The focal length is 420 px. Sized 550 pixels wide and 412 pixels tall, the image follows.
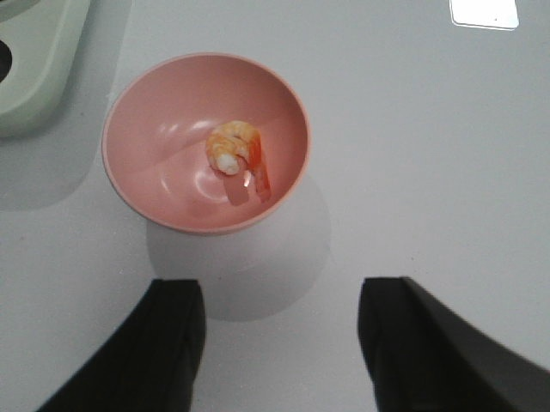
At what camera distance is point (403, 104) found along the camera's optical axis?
36.5 centimetres

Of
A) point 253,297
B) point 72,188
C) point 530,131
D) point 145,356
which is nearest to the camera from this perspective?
point 145,356

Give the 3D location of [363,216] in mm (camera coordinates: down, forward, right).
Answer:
(16, 325, 70)

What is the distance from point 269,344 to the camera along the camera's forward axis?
11.31 inches

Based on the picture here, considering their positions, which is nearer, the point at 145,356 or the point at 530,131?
the point at 145,356

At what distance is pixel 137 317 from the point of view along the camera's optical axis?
0.325 feet

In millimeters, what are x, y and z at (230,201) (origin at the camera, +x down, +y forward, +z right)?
(4, 310, -31)

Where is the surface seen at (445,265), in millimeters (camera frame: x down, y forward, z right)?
(51, 313, 127)

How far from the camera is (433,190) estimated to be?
1.100ft

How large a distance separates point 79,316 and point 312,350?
0.16 m

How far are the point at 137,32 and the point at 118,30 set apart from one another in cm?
1.7

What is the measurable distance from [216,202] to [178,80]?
92 millimetres

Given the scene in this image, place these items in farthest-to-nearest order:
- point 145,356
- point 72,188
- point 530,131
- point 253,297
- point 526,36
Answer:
point 526,36 > point 530,131 > point 72,188 > point 253,297 > point 145,356

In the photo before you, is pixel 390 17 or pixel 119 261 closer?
pixel 119 261

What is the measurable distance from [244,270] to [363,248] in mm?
89

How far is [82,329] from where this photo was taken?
286 mm

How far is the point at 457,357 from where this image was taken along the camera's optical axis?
3.32 inches

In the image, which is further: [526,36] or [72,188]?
[526,36]

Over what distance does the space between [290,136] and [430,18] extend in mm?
212

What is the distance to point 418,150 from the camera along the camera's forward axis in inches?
13.72

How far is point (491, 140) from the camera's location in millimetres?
355

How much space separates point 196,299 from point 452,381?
61 millimetres

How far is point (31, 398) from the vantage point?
26.9 centimetres
